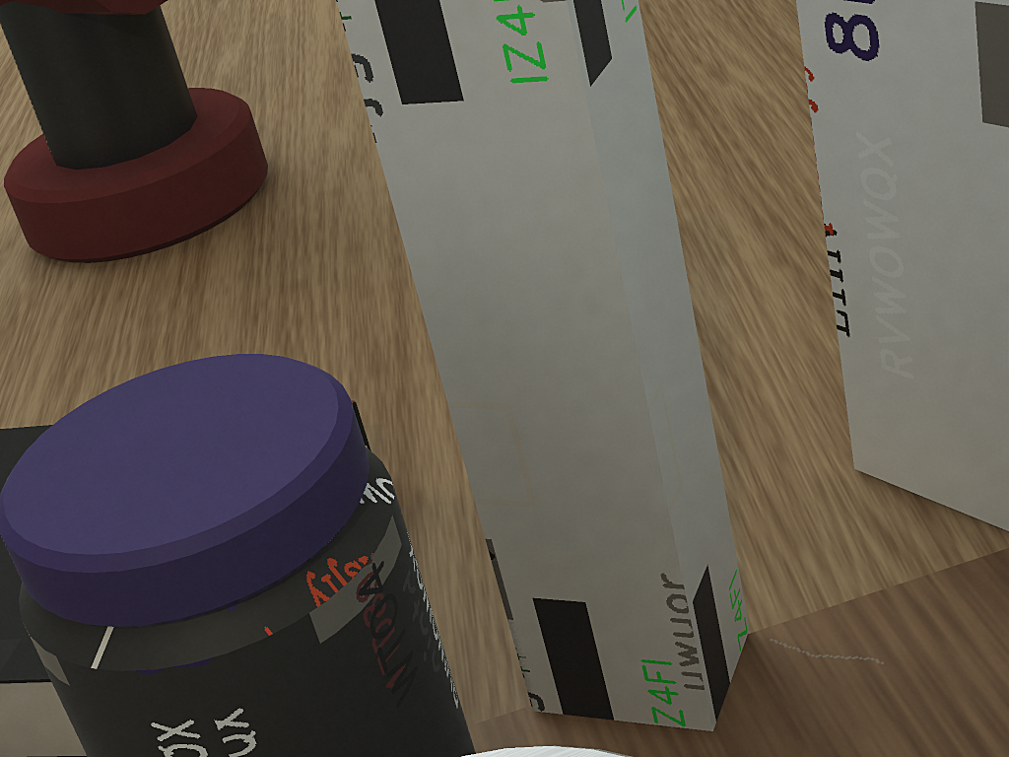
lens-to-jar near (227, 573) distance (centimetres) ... 24.9
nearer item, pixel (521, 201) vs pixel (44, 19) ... pixel (521, 201)
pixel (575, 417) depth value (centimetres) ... 33.1
